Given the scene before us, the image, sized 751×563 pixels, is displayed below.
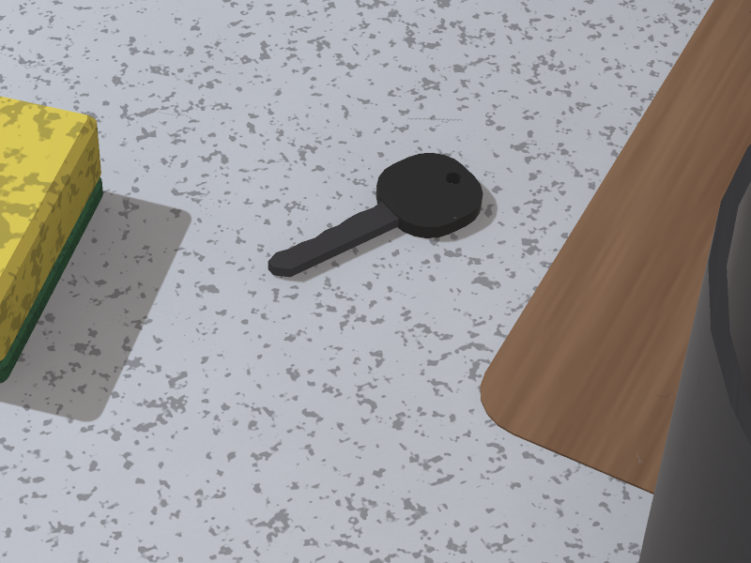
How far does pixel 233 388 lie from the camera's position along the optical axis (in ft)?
1.284

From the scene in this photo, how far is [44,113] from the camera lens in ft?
1.346

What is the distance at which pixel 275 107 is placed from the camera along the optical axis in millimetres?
453

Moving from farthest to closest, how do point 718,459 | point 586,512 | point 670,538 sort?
1. point 586,512
2. point 670,538
3. point 718,459

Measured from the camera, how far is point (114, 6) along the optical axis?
47.7 centimetres

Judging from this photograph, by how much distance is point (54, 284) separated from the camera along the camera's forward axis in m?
0.407

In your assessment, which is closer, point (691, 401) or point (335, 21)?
point (691, 401)

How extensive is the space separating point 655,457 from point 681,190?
0.271ft

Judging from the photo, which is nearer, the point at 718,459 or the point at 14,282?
the point at 718,459

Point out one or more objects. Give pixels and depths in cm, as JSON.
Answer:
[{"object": "key", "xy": [403, 204], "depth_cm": 42.7}]

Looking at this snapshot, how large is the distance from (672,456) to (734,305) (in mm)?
41

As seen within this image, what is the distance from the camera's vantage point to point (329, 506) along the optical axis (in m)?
0.372

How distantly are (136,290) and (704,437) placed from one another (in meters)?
0.163

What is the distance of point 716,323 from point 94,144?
17.9cm

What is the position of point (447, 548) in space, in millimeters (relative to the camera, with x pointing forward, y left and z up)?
(366, -15, -54)

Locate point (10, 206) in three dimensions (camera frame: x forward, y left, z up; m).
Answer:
(0.390, 0.079, 0.016)

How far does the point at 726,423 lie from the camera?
0.901ft

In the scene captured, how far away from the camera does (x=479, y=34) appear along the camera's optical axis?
477 millimetres
